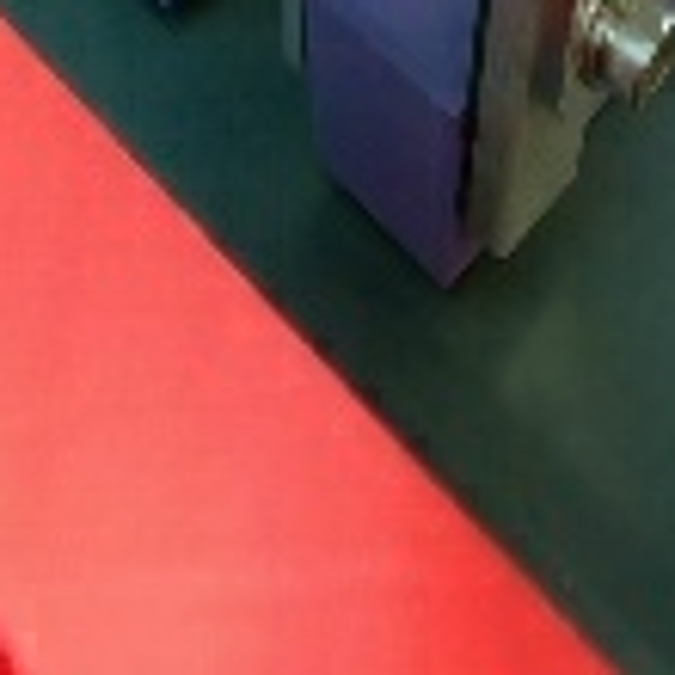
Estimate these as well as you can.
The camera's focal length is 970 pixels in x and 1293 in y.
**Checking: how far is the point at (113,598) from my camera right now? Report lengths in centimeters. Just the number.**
7.5

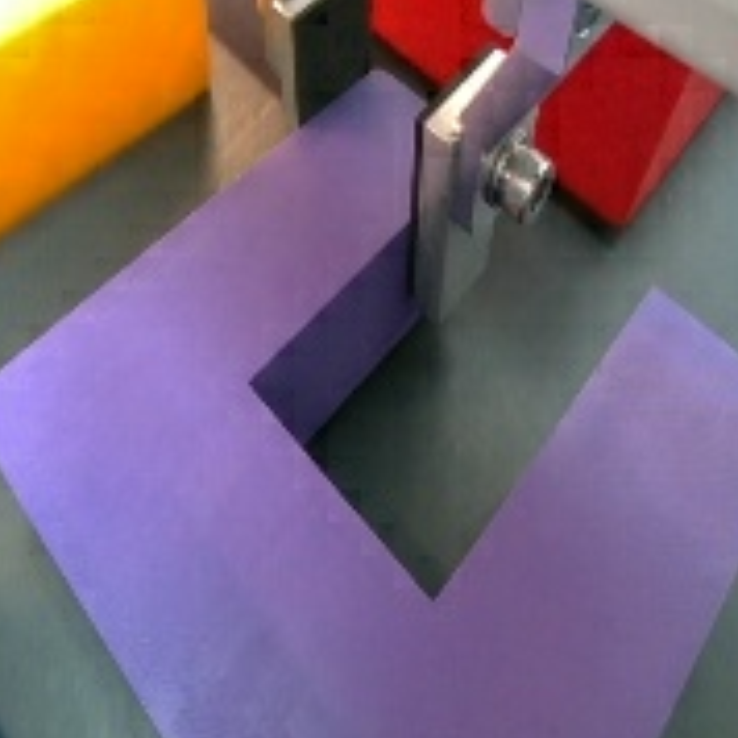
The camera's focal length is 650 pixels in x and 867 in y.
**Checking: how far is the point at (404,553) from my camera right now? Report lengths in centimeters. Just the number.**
13.2

